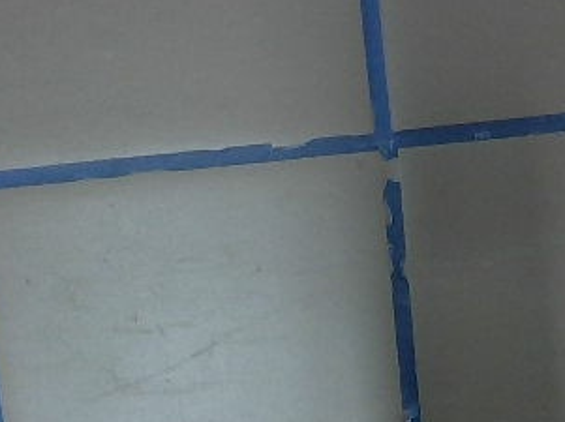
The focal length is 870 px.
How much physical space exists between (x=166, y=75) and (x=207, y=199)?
0.07m

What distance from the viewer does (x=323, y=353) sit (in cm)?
49.5

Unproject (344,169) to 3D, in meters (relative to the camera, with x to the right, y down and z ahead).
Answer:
(0.035, -0.023, 0.489)

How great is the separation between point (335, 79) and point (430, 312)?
5.54 inches

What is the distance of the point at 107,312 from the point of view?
0.50 meters

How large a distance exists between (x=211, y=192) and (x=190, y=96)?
0.05 metres

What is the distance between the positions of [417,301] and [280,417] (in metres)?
0.10

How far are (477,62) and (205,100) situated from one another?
0.494 ft

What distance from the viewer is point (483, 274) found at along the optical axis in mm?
488

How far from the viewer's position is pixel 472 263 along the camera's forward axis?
1.603ft

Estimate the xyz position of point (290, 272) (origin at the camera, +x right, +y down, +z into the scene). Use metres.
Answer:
(0.004, 0.035, 0.493)

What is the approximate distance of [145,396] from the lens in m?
0.50

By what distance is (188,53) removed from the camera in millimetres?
489

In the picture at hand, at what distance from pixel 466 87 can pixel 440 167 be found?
4.6 cm

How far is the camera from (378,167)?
48.8cm

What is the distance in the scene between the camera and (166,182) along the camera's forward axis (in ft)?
1.62

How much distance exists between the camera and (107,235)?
1.630 feet

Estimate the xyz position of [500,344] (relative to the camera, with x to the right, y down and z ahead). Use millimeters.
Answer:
(125, 76, 490)
